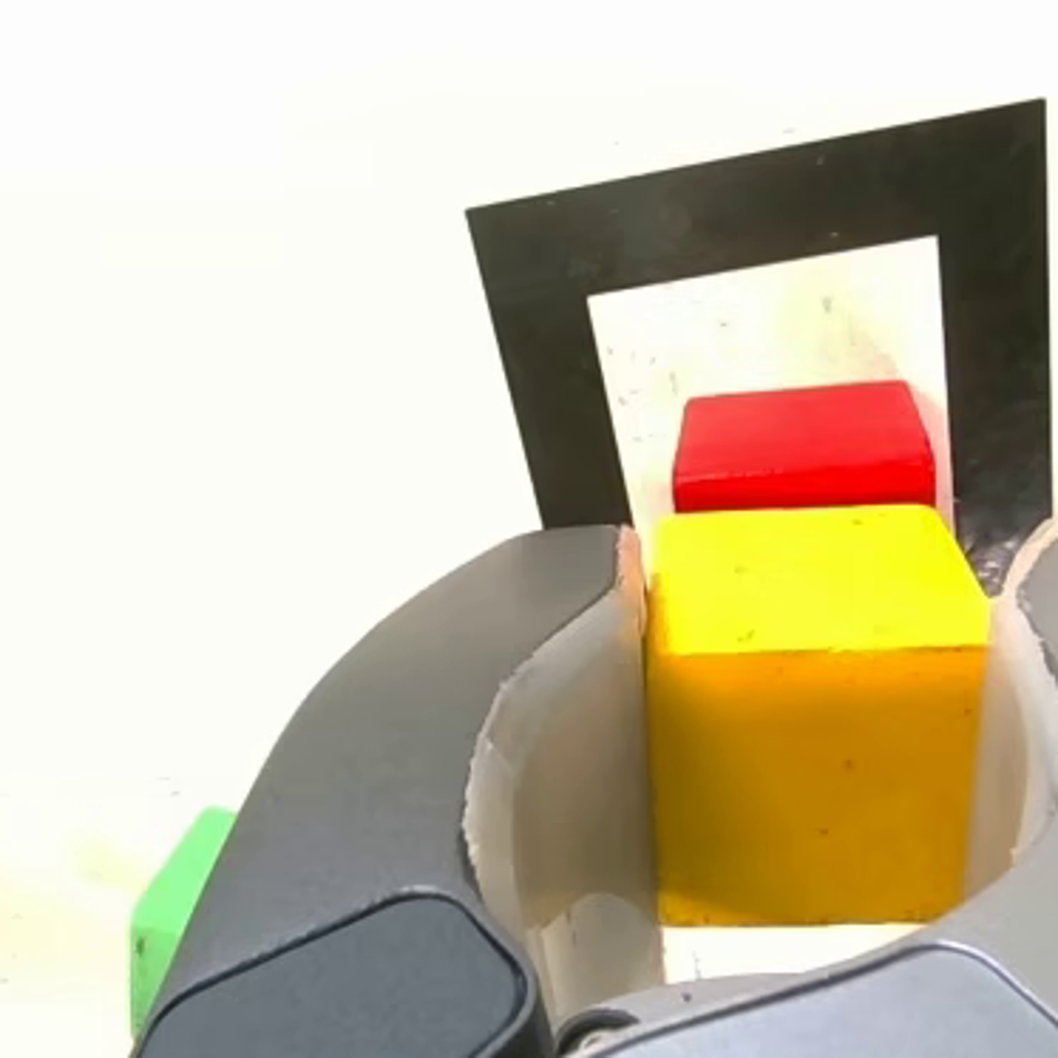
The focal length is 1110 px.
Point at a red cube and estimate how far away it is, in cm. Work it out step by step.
Position in the image: (826, 443)
Endpoints: (680, 450), (929, 441)
Apparent span = sqrt((929 - 680)^2 + (450 - 441)^2) = 249 px
Real span ≈ 3.9 cm
Depth = focal length * real span / apparent span = 1110 * 3.9 / 249 = 17.4 cm
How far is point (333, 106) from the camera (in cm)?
18.5
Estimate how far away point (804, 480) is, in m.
0.17
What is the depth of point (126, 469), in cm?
22.2
